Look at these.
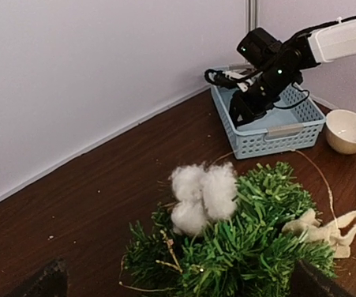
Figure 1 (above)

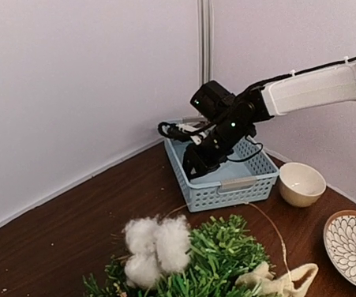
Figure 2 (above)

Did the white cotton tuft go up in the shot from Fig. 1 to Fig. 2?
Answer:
no
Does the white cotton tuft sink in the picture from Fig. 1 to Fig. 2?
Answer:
yes
